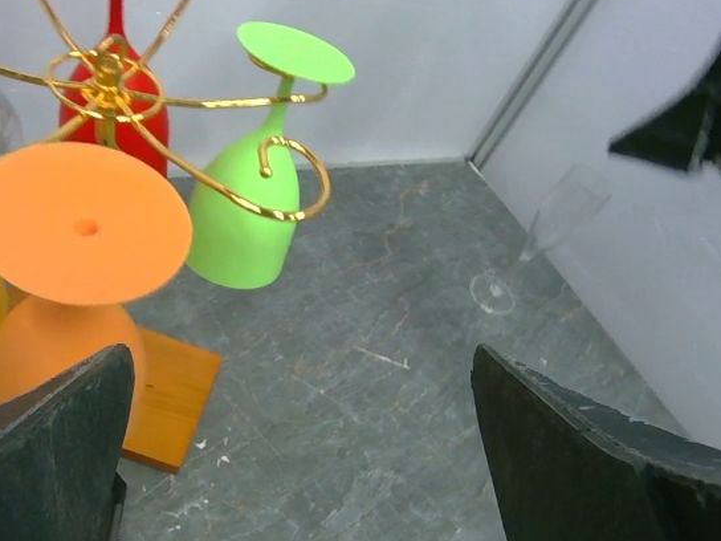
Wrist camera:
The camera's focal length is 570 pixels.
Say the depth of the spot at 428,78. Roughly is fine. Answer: ~85 centimeters.
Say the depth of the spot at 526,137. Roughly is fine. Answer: ~97 centimeters.
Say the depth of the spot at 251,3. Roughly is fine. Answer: ~62 centimeters.
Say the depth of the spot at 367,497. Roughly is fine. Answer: ~54 centimeters.
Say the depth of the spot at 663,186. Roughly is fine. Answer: ~80 centimeters.
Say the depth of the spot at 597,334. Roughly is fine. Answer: ~83 centimeters.
